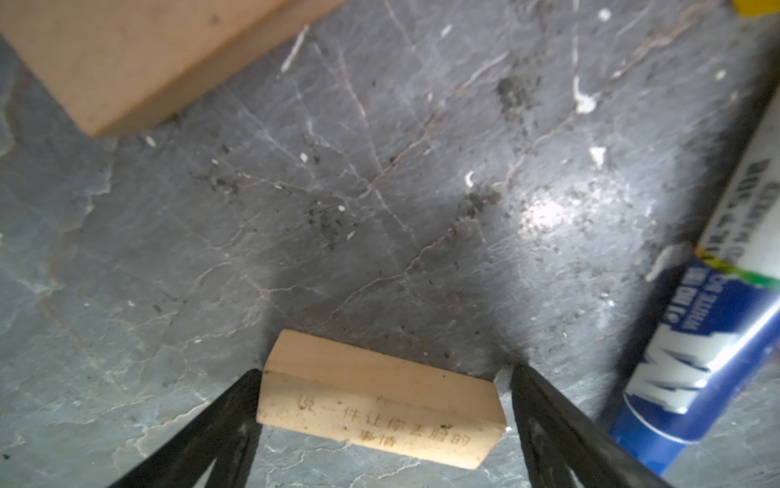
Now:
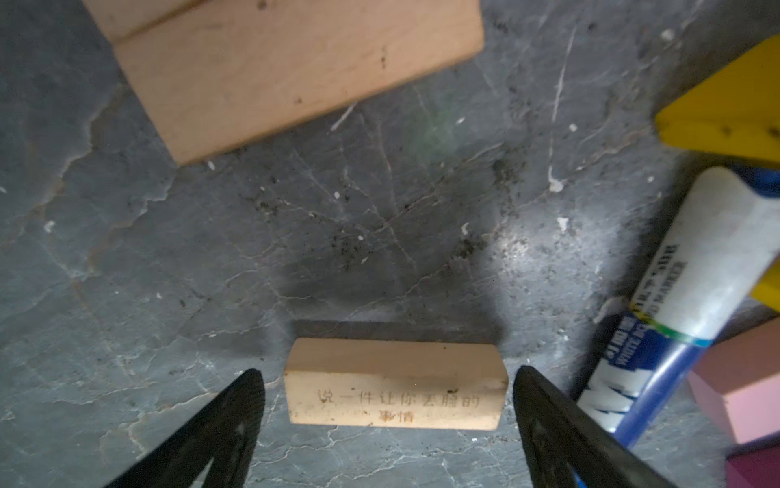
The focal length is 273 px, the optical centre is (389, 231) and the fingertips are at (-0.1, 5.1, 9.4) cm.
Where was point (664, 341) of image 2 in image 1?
[754, 293]
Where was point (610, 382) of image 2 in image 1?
[675, 352]
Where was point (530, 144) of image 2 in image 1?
[546, 49]
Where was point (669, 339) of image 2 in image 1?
[762, 289]
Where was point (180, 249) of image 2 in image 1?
[139, 247]
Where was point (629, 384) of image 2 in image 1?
[702, 353]
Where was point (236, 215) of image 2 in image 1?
[192, 199]
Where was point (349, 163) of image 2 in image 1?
[312, 113]
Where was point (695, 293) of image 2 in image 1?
out of view
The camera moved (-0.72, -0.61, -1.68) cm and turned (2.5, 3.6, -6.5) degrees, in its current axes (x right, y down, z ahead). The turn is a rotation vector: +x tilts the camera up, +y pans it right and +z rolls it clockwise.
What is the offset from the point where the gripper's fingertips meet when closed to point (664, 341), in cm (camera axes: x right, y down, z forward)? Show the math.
Same point in image 1: (754, 293)
Lens distortion: small
With the camera's turn undone = (754, 293) rotated by (-2.5, -3.6, 6.5) degrees = (705, 338)
Disparity in x = 705 - 664 = 41 px
Pixels from centre = 705 - 389 = 316 px
Depth = (focal length × move right - pixels from centre × move ahead) / disparity = (273 × (-0.72) - 316 × (-1.68)) / 41 = (-196.56 - (-530.88)) / 41 = 334.32 / 41 = 8.2 cm
Right of the camera ≈ 8.3 cm
Down from the camera ≈ 3.1 cm
From the fingertips = (right, down, depth) - fingertips = (8.3, 3.1, 8.2) - (-0.1, 5.1, 9.4) = (8.4, -2.0, -1.2) cm
Between the fingers? no
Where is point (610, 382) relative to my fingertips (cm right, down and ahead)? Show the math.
Same point in image 1: (675, 352)
Lens distortion: small
With the camera's turn undone = (675, 352) rotated by (-2.5, -3.6, 6.5) degrees = (632, 389)
Disparity in x = 632 - 610 = 22 px
Pixels from centre = 632 - 389 = 243 px
Depth = (focal length × move right - pixels from centre × move ahead) / disparity = (273 × (-0.72) - 243 × (-1.68)) / 22 = (-196.56 - (-408.24)) / 22 = 211.68 / 22 = 9.6 cm
Right of the camera ≈ 7.8 cm
Down from the camera ≈ 5.0 cm
From the fingertips = (right, down, depth) - fingertips = (7.8, 5.0, 9.6) - (-0.1, 5.1, 9.4) = (7.9, -0.1, 0.2) cm
Between the fingers? no
